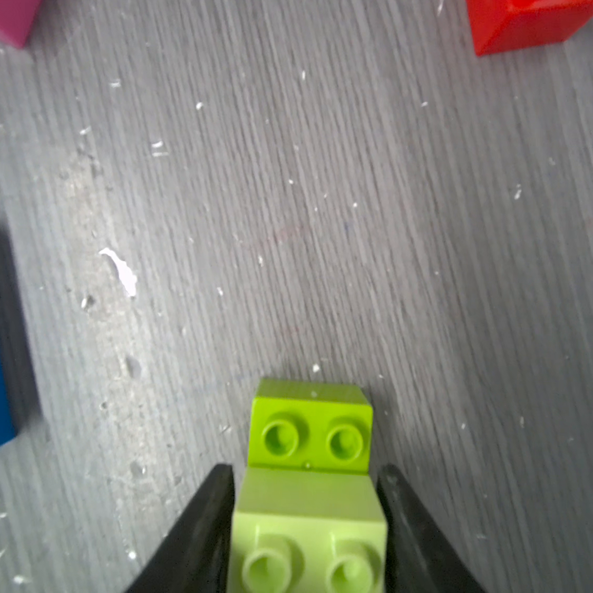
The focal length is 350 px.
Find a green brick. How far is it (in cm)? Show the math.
Location: (309, 530)
Edge pixels: (231, 529), (386, 539)
Apparent size = √((386 − 231)² + (539 − 529)²) = 155 px
Real size ≈ 3.2 cm
Distance from the camera = focal length × real size / apparent size = 350 × 3.2 / 155 = 7.2 cm
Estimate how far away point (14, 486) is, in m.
0.107
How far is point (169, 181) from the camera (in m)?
0.110
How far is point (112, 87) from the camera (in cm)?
10.9
